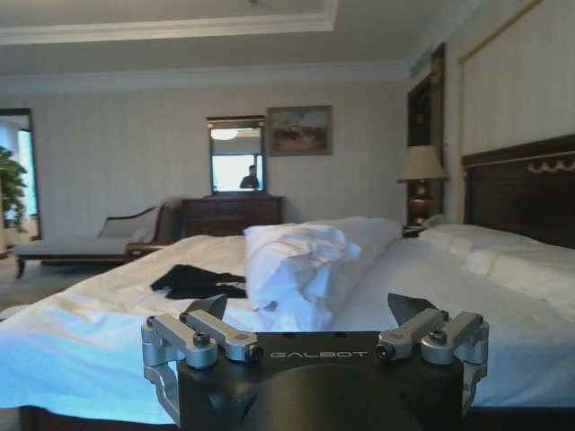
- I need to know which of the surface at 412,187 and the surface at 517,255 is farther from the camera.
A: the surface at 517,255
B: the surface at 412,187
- B: the surface at 412,187
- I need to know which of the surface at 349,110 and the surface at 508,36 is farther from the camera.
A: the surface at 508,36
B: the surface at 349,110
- B: the surface at 349,110
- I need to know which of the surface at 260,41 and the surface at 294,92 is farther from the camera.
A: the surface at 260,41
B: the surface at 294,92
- B: the surface at 294,92
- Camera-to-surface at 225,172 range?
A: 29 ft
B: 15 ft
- B: 15 ft
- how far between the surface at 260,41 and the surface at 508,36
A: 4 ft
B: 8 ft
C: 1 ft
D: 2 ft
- B: 8 ft
